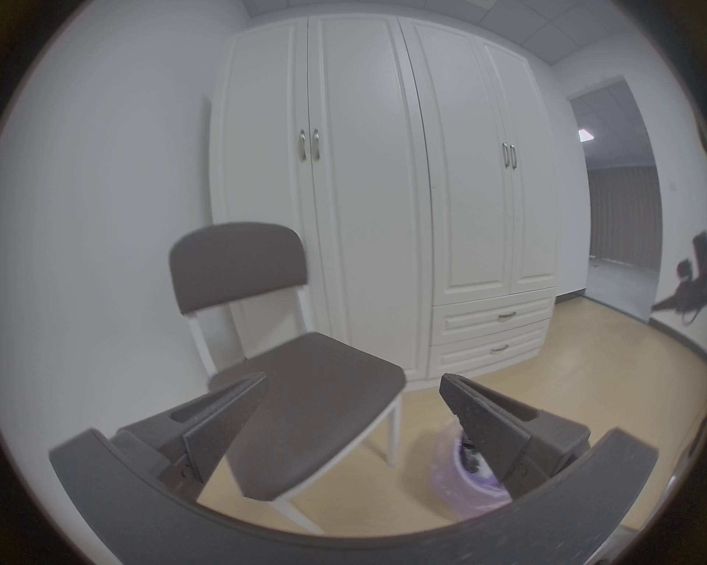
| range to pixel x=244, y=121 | 50.3 cm |
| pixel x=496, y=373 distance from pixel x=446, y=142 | 111.7 cm |
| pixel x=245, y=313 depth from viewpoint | 68.2 cm |
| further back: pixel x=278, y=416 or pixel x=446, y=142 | Pixel x=446, y=142 |
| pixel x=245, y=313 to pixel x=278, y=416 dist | 49.5 cm |
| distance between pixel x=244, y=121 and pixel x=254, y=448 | 92.9 cm |
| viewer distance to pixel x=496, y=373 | 81.4 cm |
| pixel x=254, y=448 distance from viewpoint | 22.4 cm |
